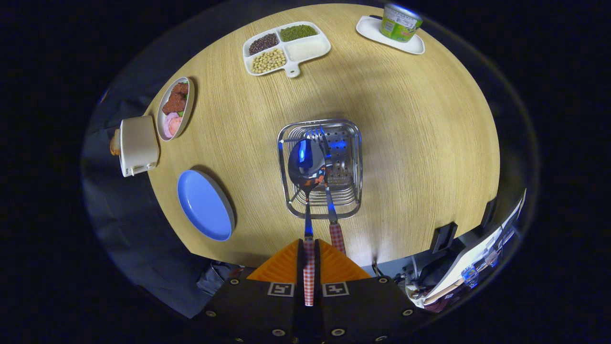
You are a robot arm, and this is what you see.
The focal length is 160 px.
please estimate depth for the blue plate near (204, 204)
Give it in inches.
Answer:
Looks like 13.3in.
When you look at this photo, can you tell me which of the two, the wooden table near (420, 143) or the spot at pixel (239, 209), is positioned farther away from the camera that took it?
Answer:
The spot at pixel (239, 209) is more distant.
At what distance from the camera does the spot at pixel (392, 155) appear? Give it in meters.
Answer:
I'd say 0.219m.
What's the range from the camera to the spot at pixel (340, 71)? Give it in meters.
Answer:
I'd say 0.191m.
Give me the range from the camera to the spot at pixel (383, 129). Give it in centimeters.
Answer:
Roughly 21.0cm from the viewpoint.
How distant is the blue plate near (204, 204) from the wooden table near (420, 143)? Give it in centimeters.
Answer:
Roughly 49.3cm.
